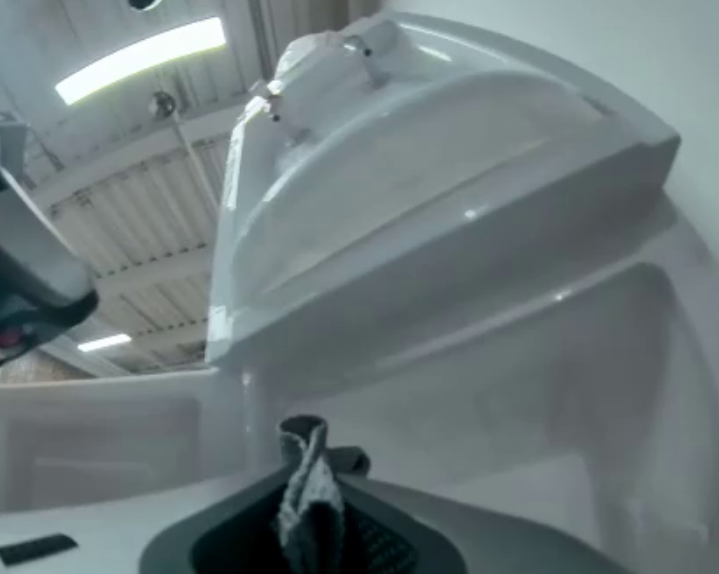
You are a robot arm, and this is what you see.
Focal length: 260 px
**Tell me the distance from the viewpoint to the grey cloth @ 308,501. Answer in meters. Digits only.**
0.068

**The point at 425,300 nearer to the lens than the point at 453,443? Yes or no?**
Yes

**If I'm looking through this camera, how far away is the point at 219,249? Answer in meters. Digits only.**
0.211

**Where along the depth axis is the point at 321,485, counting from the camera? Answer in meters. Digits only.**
0.076

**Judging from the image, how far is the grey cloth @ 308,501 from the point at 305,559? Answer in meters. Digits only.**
0.024

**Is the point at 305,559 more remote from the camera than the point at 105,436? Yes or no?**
No

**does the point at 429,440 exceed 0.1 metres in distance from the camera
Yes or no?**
Yes

